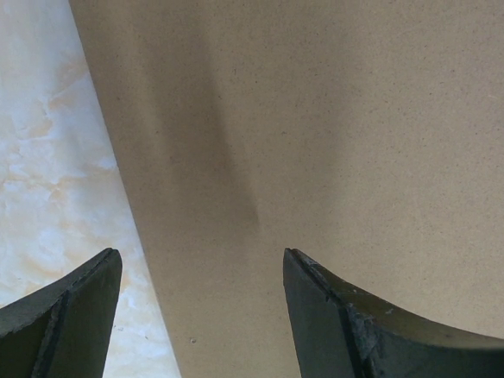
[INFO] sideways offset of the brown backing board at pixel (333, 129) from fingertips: 5 cm to the right
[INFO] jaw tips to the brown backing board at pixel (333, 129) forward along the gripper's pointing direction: 4 cm
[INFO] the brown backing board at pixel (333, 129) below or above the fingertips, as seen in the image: above
